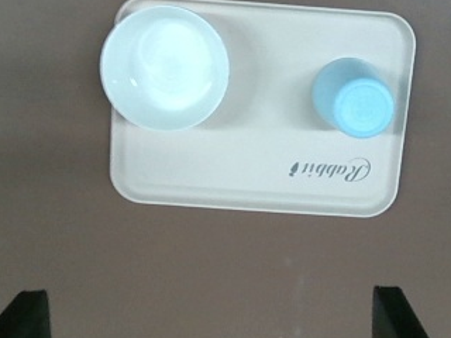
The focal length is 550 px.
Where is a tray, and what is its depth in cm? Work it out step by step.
Pixel: (264, 155)
Opposite edges: (253, 209), (267, 4)
Span in pixels = √((267 - 253)² + (209 - 4)²) = 205 px
True span ≈ 21.9 cm
Depth = focal length · true span / span in pixels = 550 · 21.9 / 205 = 58.8 cm
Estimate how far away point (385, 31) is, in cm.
56.2
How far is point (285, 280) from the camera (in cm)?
60.6
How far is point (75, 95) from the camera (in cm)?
56.8
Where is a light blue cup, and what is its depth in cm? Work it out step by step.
Pixel: (351, 96)
Opposite edges: (329, 123), (378, 74)
Span in pixels = √((378 - 329)² + (123 - 74)²) = 69 px
True span ≈ 6.3 cm
Depth = focal length · true span / span in pixels = 550 · 6.3 / 69 = 50.2 cm
